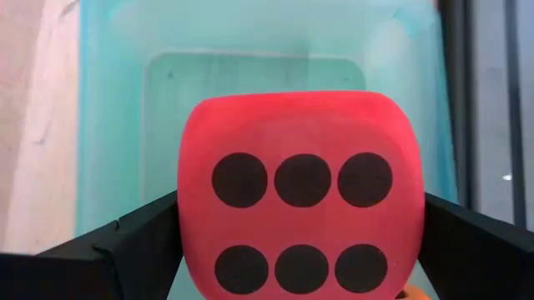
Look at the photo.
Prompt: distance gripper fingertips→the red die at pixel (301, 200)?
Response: 1.2 in, roughly.

